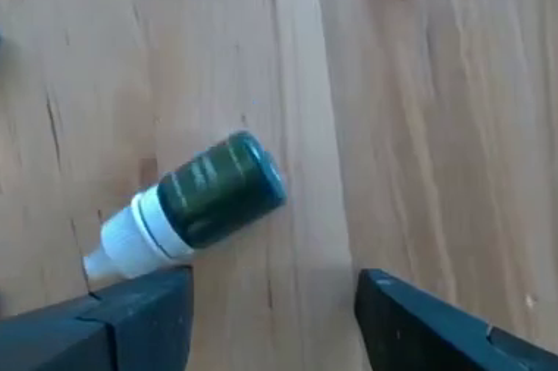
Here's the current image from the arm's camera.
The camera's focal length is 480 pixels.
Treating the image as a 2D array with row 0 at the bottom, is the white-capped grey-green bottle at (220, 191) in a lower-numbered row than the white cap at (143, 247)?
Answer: no
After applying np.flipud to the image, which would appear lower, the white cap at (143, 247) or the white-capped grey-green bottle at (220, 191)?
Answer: the white-capped grey-green bottle
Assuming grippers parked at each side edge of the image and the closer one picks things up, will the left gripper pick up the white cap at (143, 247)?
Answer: yes
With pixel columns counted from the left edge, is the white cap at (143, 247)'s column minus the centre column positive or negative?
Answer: negative
